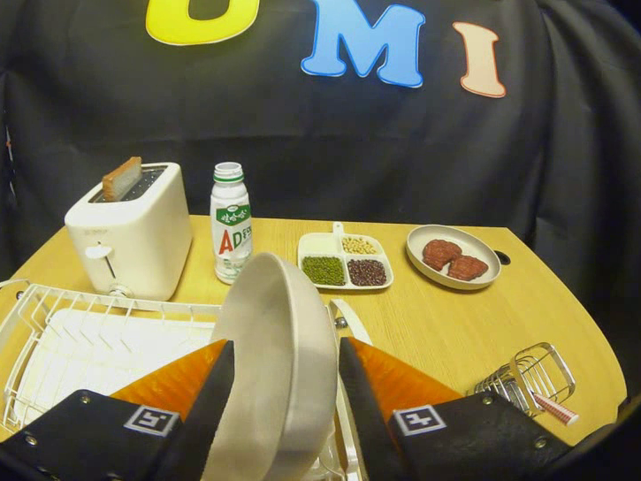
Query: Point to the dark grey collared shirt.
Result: Dark grey collared shirt not visible
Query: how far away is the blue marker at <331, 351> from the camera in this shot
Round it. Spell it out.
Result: No blue marker in this image
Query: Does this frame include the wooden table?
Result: Yes
